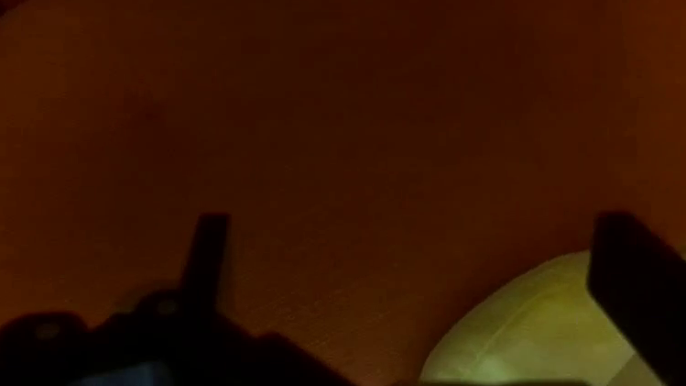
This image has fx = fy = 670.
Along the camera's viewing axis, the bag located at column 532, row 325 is 13.8 inches out.
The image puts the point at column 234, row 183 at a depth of 15.7 inches.
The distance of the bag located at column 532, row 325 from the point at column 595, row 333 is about 1.2 inches.
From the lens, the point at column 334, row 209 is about 15.2 inches away.
